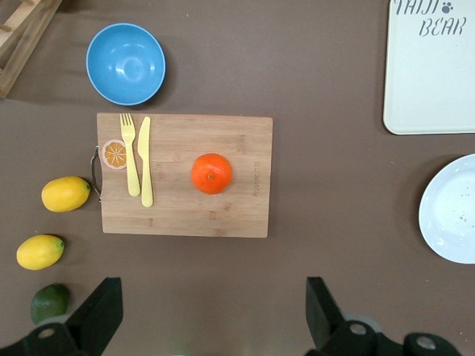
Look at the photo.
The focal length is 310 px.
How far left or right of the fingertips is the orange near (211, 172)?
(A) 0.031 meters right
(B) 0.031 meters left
B

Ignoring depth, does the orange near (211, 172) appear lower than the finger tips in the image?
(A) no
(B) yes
A

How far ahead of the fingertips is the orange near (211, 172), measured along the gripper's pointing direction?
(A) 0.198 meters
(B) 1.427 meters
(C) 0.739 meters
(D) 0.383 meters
D

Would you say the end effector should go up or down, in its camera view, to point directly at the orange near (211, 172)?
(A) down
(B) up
B

